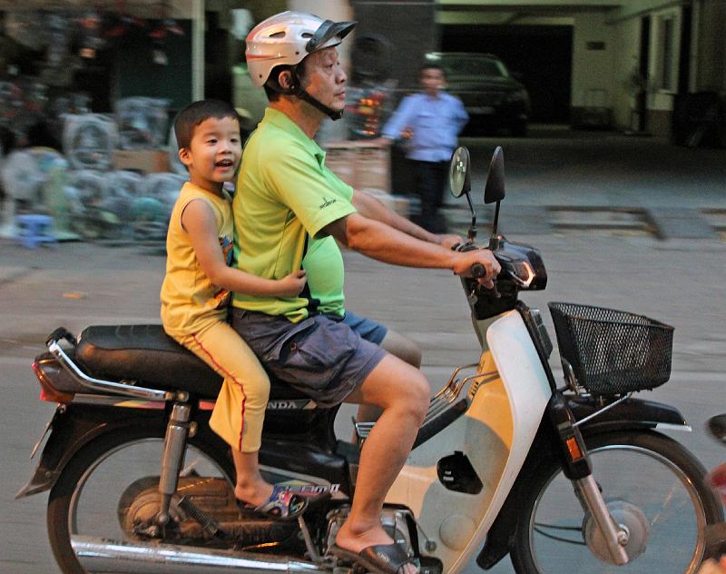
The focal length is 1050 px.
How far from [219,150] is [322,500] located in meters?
1.12

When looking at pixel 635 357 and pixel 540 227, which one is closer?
pixel 635 357

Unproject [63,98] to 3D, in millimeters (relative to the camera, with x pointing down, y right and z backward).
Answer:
(-1884, -2991, -10539)

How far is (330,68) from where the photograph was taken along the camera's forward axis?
10.2 feet

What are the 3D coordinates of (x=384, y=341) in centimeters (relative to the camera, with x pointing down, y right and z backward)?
(18, 7, -344)

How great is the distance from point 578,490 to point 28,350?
426 cm

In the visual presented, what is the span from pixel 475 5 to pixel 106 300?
58.2 feet

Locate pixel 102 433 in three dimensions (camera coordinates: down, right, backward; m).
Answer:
(0.45, -0.80, -3.25)

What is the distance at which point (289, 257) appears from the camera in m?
3.13

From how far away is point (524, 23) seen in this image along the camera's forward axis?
90.6ft

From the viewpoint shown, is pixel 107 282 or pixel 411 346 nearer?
pixel 411 346

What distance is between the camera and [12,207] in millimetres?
10156

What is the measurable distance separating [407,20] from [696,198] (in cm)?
399

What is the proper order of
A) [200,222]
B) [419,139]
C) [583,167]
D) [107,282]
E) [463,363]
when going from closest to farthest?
[200,222]
[463,363]
[107,282]
[419,139]
[583,167]

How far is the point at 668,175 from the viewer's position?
1417cm

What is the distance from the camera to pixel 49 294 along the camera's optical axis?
7820 mm

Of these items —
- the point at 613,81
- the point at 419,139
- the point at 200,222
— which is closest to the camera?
the point at 200,222

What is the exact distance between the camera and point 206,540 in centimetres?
330

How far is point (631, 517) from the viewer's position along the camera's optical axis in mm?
3285

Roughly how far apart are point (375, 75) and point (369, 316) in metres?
3.87

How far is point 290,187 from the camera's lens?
9.77 ft

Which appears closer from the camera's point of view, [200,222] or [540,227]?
[200,222]

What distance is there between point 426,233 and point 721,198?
936 centimetres
